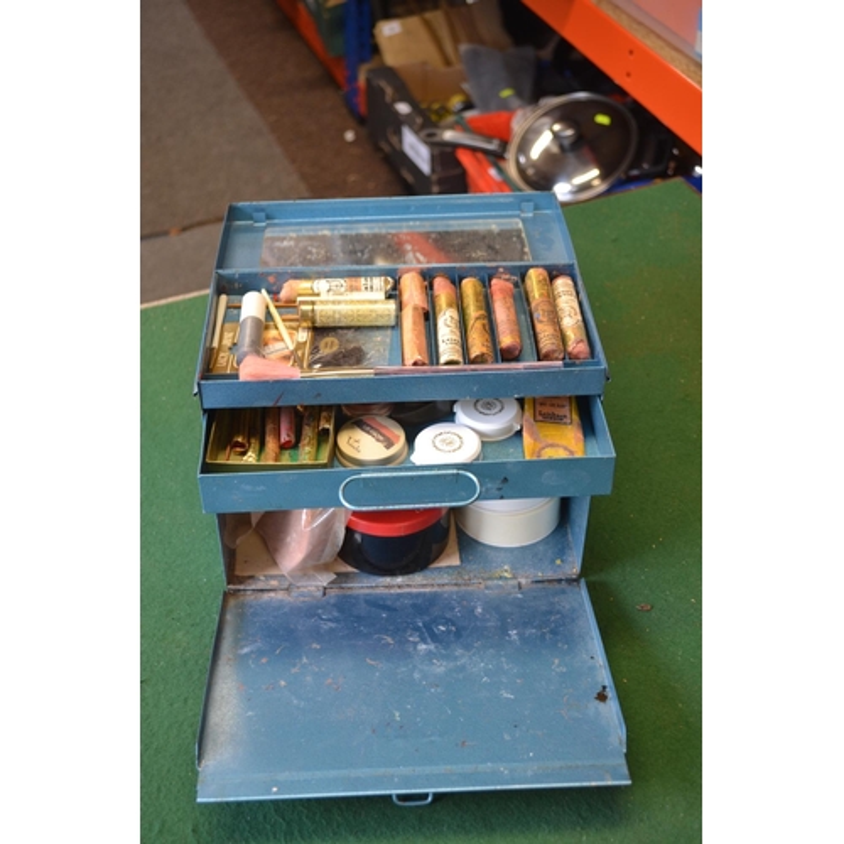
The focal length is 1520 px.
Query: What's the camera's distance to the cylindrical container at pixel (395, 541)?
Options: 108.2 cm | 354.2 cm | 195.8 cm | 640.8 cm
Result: 108.2 cm
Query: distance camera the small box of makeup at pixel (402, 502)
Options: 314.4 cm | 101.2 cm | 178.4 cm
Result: 101.2 cm
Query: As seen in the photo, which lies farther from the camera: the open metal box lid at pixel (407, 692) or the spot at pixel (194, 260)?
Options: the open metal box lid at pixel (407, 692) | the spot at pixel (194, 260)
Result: the spot at pixel (194, 260)
